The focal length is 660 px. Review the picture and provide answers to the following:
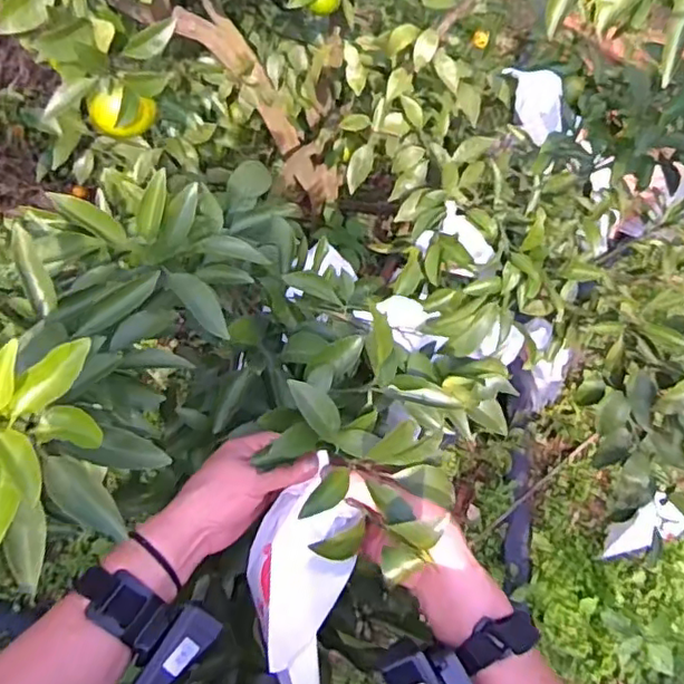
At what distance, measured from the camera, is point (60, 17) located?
0.566 meters

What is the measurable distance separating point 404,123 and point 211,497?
751 mm

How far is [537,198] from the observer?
3.159 ft

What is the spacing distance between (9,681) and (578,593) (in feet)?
3.877

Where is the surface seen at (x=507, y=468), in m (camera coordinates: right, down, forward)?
(0.359, 0.274, 1.417)

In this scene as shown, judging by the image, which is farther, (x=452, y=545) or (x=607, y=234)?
(x=607, y=234)

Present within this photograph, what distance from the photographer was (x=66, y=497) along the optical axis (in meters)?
0.344

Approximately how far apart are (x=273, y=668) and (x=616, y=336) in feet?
2.185

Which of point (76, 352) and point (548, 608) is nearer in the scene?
point (76, 352)

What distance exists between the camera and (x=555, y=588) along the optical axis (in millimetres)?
1314

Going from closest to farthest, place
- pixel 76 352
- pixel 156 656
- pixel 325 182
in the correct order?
pixel 76 352, pixel 156 656, pixel 325 182

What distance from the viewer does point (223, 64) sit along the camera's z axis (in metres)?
1.233

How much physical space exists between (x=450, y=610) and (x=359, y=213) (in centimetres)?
140.5

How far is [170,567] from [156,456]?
10.9 centimetres

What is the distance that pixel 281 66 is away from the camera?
4.434 ft

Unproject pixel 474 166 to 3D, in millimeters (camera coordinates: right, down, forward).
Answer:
(200, -263, 997)

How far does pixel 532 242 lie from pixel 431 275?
148 millimetres

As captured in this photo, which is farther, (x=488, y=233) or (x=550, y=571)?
(x=550, y=571)

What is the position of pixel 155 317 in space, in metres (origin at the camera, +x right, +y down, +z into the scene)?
(-0.140, -0.018, 0.498)

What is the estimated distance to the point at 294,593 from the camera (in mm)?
460

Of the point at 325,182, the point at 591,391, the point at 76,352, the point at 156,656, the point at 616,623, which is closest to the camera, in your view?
the point at 76,352

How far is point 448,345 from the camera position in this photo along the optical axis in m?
0.521

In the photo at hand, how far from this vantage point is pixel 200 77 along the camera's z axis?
4.184 ft
